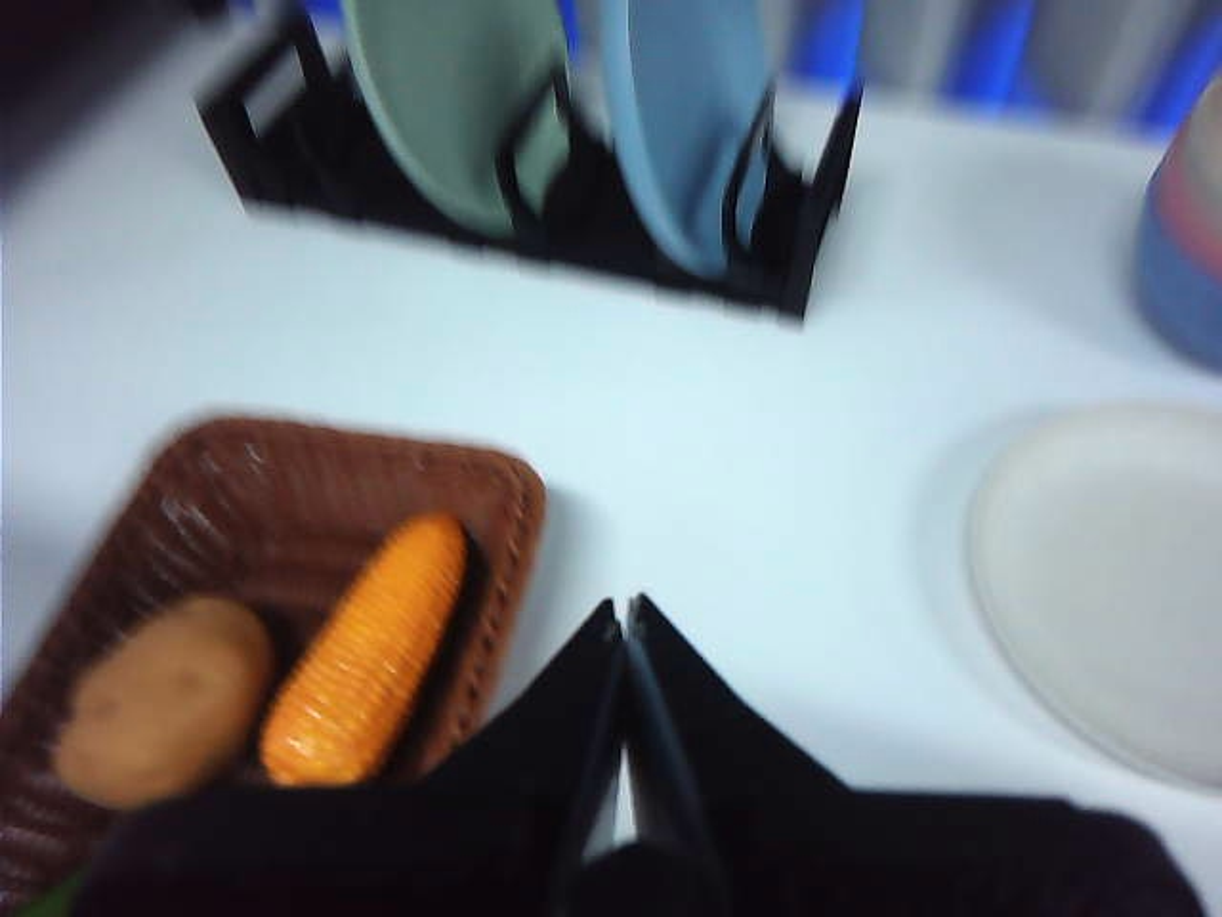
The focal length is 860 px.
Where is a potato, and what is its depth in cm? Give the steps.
Position in the image: (167, 705)
Opposite edges: (116, 646), (217, 770)
Size in pixels = sqrt((217 - 116)**2 + (770 - 646)**2) = 160 px
Actual size ~ 6.4 cm
Depth = focal length * actual size / size in pixels = 860 * 6.4 / 160 = 34.4 cm
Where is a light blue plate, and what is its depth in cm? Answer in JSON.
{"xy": [684, 62], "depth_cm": 50.7}
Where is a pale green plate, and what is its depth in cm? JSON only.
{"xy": [447, 71], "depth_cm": 53.2}
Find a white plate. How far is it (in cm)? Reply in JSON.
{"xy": [1096, 516], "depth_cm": 43.1}
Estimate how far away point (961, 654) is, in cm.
40.1
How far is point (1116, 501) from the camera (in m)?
0.434
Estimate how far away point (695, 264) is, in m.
0.492
